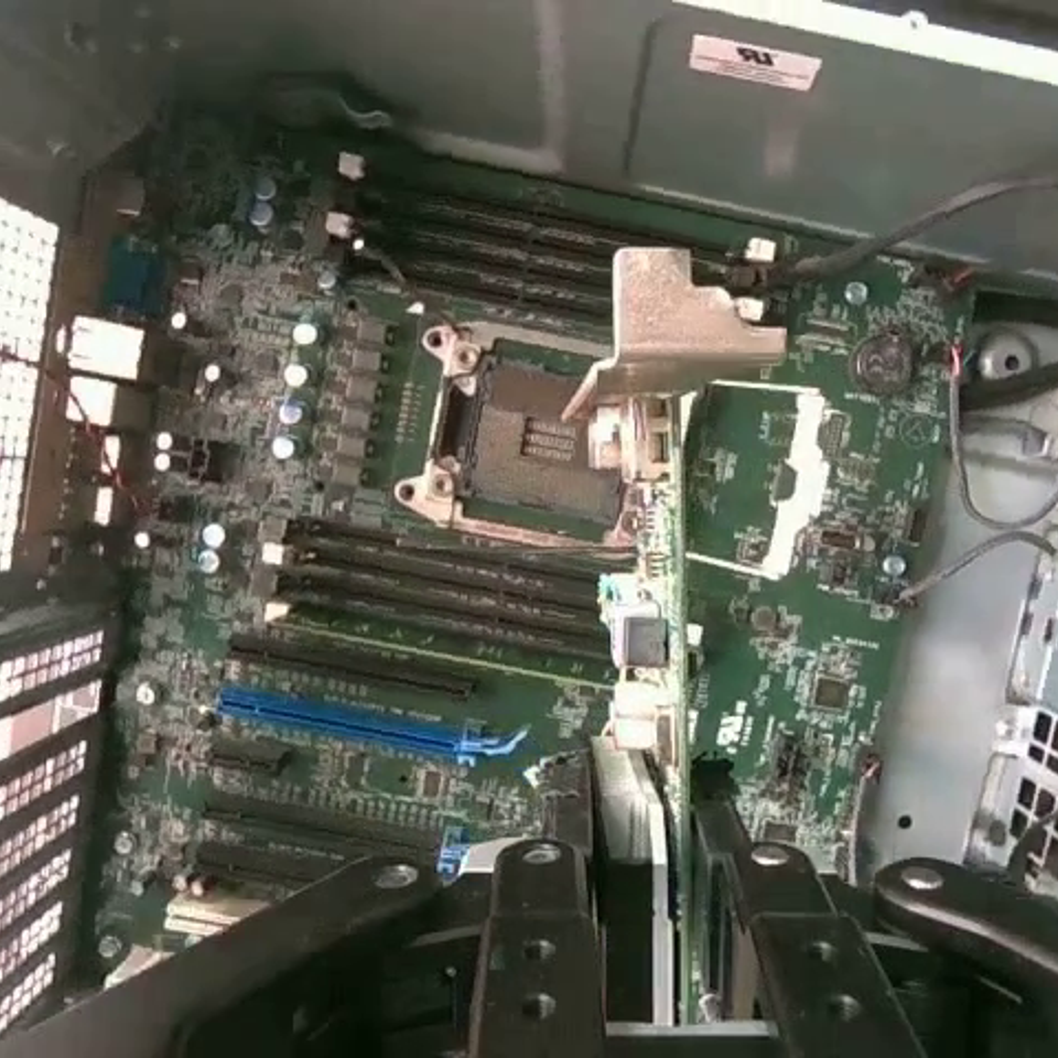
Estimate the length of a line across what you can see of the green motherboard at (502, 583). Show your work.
True span ≈ 28.2 cm
Opposite edges: (141, 533), (901, 640)
Apparent span = √((901 - 141)² + (640 - 533)²) = 767 px
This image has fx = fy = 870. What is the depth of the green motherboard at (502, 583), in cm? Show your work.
Depth = focal length × true span / apparent span = 870 × 28.2 / 767 = 32.0 cm
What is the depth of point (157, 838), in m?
0.327
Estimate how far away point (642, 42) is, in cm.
20.7
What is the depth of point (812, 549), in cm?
32.2
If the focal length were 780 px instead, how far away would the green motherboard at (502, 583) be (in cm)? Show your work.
Depth = focal length × true span / apparent span = 780 × 28.2 / 767 = 28.7 cm
